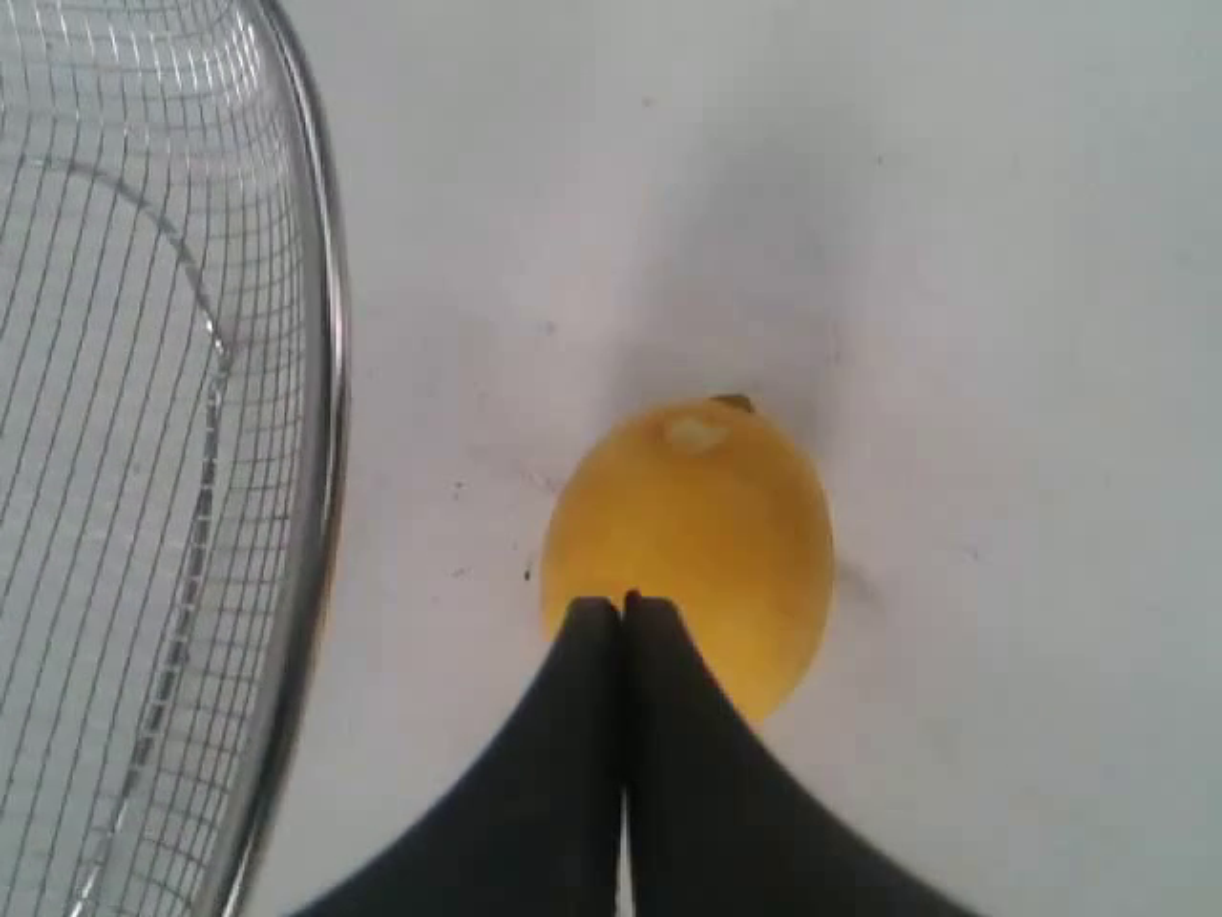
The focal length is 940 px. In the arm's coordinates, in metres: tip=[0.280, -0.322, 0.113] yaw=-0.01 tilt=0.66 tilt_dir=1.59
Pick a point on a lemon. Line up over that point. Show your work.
Lemon: at (695, 526)
Where the gripper would land: (620, 686)
Offset right in the picture ≈ 0.013 m
Offset up in the picture ≈ 0.024 m
Picture right, in the arm's axes = (cos(yaw), sin(yaw)) = (cos(-0.01), sin(-0.01)) = (1.000, -0.010)
Picture up, in the arm's axes = (-sin(yaw), cos(yaw)) = (0.010, 1.000)
Move = offset right × picture right + offset up × picture up = 0.013 × (1.000, -0.010) + 0.024 × (0.010, 1.000) = (0.013, 0.024) m
Goal = tip + move = (0.280, -0.322) + (0.013, 0.024) = (0.293, -0.298) m
Distance to move = √(0.013² + 0.024²) = 0.027 m
Lined up to begin with (within 0.02 m)? 0.027 ≥ 0.02, so no
